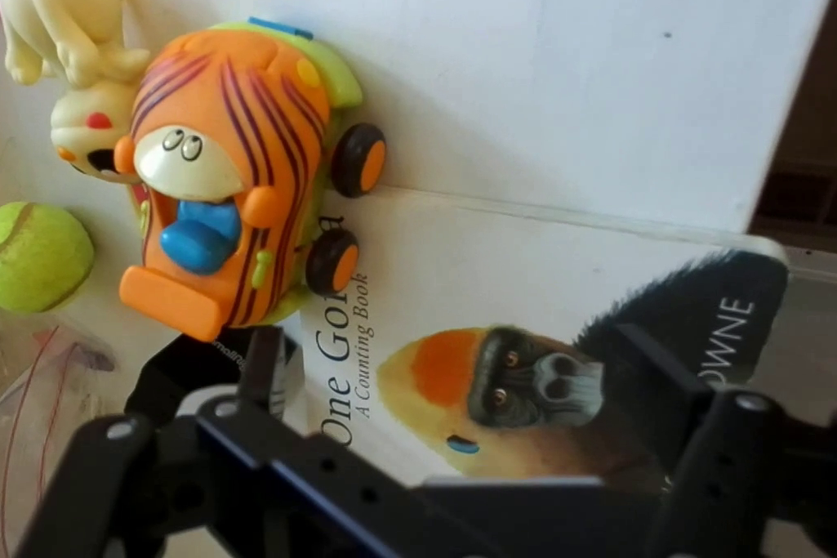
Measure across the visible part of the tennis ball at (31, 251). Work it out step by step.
Real span ≈ 6.2 cm
Opposite edges: (31, 203), (31, 313)
Span in pixels = 313 - 203 = 110 px
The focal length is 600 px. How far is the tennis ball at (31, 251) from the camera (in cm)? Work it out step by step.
Distance = focal length * real span / span in pixels = 600 * 6.2 / 110 = 33.8 cm
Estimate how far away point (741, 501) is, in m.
0.08
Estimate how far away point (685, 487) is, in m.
0.09
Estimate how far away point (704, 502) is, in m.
0.08
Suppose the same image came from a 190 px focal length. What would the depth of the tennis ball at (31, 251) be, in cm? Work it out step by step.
Distance = focal length * real span / span in pixels = 190 * 6.2 / 110 = 10.7 cm
